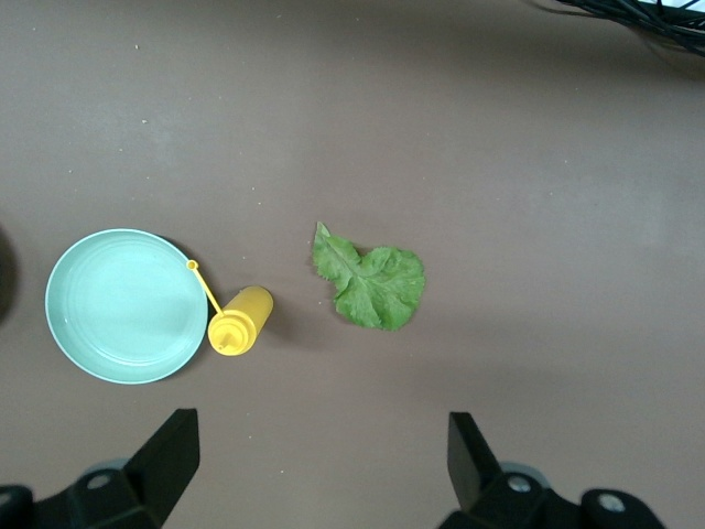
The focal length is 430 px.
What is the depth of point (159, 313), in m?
0.552
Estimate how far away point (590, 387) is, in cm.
60.2
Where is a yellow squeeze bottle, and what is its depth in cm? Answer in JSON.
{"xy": [236, 325], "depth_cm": 41.0}
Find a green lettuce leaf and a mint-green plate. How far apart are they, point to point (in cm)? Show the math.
Green lettuce leaf: pixel (380, 283), depth ≈ 56.1 cm
Mint-green plate: pixel (126, 303), depth ≈ 54.9 cm
Gap across the image ≈ 33.1 cm
Depth gap = 56.1 - 54.9 = 1.2 cm
Distance = sqrt(gap across the image^2 + depth gap^2) = sqrt(33.1^2 + 1.2^2) = 33.1 cm
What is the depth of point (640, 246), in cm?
58.0
